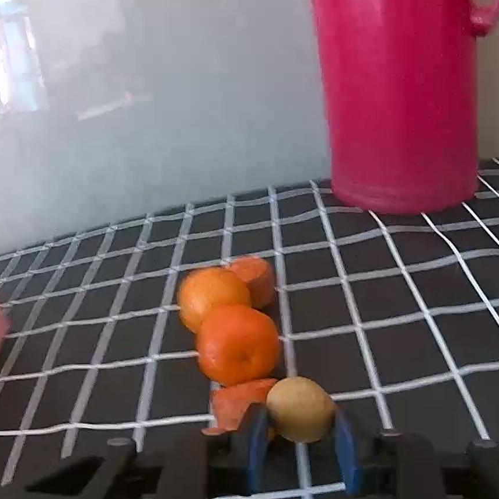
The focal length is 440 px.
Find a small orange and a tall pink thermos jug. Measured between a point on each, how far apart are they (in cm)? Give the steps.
Small orange: at (238, 339), depth ≈ 19.4 cm
Tall pink thermos jug: at (400, 25), depth ≈ 24.9 cm
Gap in the image plane ≈ 23.1 cm
Depth gap = 24.9 − 19.4 = 5.5 cm
Total distance = √(gap in the image plane² + depth gap²) = √(23.1² + 5.5²) = 23.7 cm
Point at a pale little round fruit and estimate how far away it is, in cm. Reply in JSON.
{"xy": [300, 408], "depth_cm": 12.4}
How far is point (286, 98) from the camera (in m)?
0.372
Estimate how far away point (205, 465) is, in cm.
7.9
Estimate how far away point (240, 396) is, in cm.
17.5
